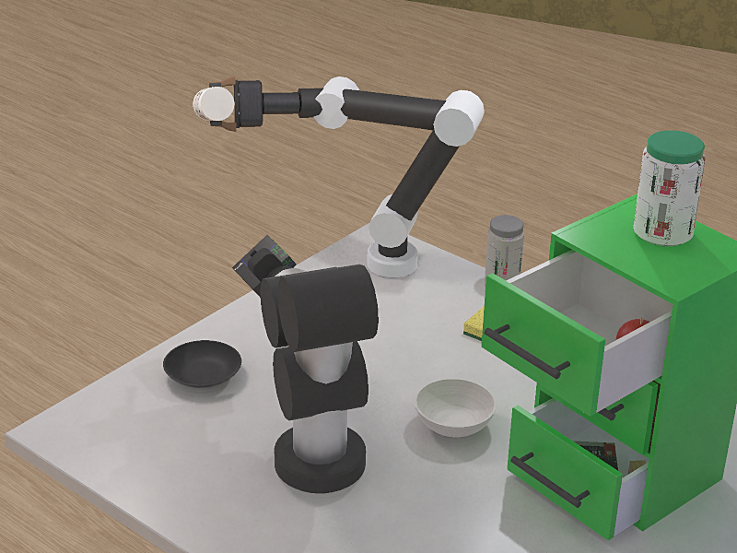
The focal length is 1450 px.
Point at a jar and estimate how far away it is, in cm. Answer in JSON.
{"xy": [505, 247], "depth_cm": 261.3}
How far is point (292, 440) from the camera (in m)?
2.247
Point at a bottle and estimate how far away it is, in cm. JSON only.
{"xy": [214, 103], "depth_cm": 257.5}
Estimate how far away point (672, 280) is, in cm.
196.8
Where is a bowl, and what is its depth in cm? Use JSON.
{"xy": [202, 363], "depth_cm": 246.7}
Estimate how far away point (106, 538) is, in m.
3.262
